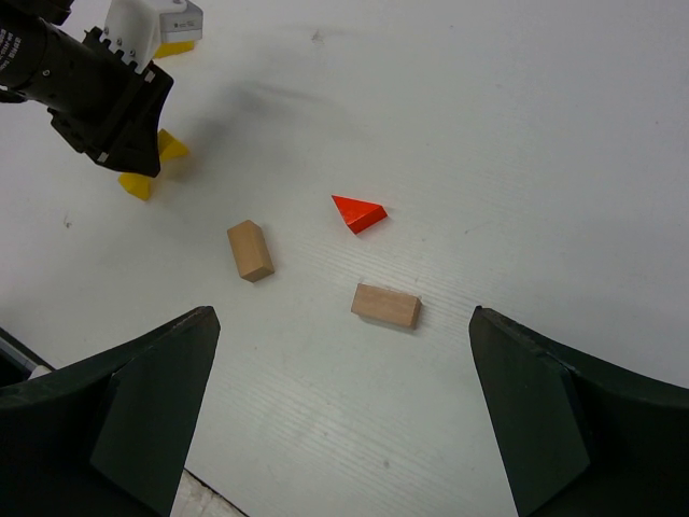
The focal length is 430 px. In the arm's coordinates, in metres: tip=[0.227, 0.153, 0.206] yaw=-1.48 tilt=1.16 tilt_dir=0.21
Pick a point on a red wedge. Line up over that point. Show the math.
Red wedge: at (359, 213)
Where the gripper would land: (416, 354)
Offset right in the picture ≈ -0.039 m
Offset up in the picture ≈ 0.115 m
Picture right, in the arm's axes = (cos(yaw), sin(yaw)) = (cos(-1.48), sin(-1.48)) = (0.091, -0.996)
Picture up, in the arm's axes = (-sin(yaw), cos(yaw)) = (0.996, 0.091)
Move = offset right × picture right + offset up × picture up = -0.039 × (0.091, -0.996) + 0.115 × (0.996, 0.091) = (0.111, 0.049) m
New position = tip + move = (0.227, 0.153) + (0.111, 0.049) = (0.338, 0.202) m
Distance to move = √(0.111² + 0.049²) = 0.121 m
Lined up before the move (within 0.02 m)? 0.121 ≥ 0.02, so no
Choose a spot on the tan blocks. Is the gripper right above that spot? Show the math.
Tan blocks: at (250, 250)
Where the gripper would land: (416, 354)
Offset right in the picture ≈ -0.140 m
Offset up in the picture ≈ 0.092 m
Picture right, in the arm's axes = (cos(yaw), sin(yaw)) = (cos(-1.48), sin(-1.48)) = (0.091, -0.996)
Picture up, in the arm's axes = (-sin(yaw), cos(yaw)) = (0.996, 0.091)
Move = offset right × picture right + offset up × picture up = -0.140 × (0.091, -0.996) + 0.092 × (0.996, 0.091) = (0.079, 0.148) m
New position = tip + move = (0.227, 0.153) + (0.079, 0.148) = (0.306, 0.301) m
Distance to move = √(0.079² + 0.148²) = 0.168 m
Lined up (within 0.02 m)? 0.168 ≥ 0.02, so no
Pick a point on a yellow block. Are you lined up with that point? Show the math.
Yellow block: at (136, 186)
Where the gripper would land: (416, 354)
Offset right in the picture ≈ -0.283 m
Offset up in the picture ≈ 0.177 m
Picture right, in the arm's axes = (cos(yaw), sin(yaw)) = (cos(-1.48), sin(-1.48)) = (0.091, -0.996)
Picture up, in the arm's axes = (-sin(yaw), cos(yaw)) = (0.996, 0.091)
Move = offset right × picture right + offset up × picture up = -0.283 × (0.091, -0.996) + 0.177 × (0.996, 0.091) = (0.151, 0.298) m
New position = tip + move = (0.227, 0.153) + (0.151, 0.298) = (0.378, 0.451) m
Distance to move = √(0.151² + 0.298²) = 0.334 m
Lined up (within 0.02 m)? 0.334 ≥ 0.02, so no
